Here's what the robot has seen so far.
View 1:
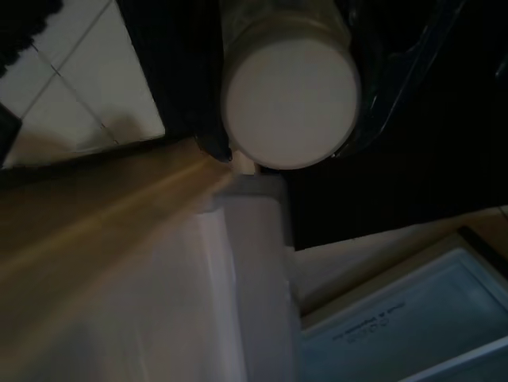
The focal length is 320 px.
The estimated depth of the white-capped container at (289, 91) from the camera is 0.067 metres.
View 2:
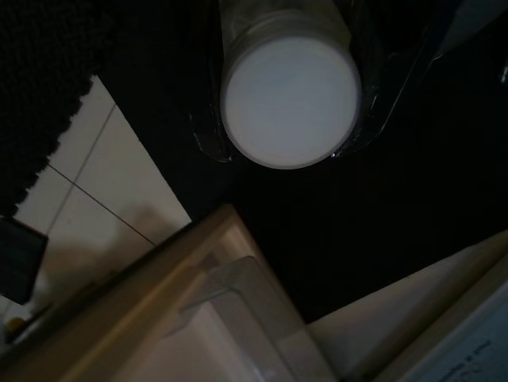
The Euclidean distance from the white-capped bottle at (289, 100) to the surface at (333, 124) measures 0.013 metres.
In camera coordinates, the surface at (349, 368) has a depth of 0.719 metres.
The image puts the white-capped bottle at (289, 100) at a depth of 0.071 metres.
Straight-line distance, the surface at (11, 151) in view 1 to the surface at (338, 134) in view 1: 1.104 metres.
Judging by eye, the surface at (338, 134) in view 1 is 0.073 metres from the camera.
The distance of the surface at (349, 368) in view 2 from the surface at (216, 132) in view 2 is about 0.794 metres.
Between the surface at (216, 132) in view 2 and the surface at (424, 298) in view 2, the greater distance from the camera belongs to the surface at (424, 298) in view 2.
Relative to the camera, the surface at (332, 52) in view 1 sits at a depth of 0.062 metres.
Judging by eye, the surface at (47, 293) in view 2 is 0.863 metres from the camera.
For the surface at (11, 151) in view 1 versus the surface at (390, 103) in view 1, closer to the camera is the surface at (390, 103) in view 1.
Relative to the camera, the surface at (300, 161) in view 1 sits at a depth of 0.077 metres.
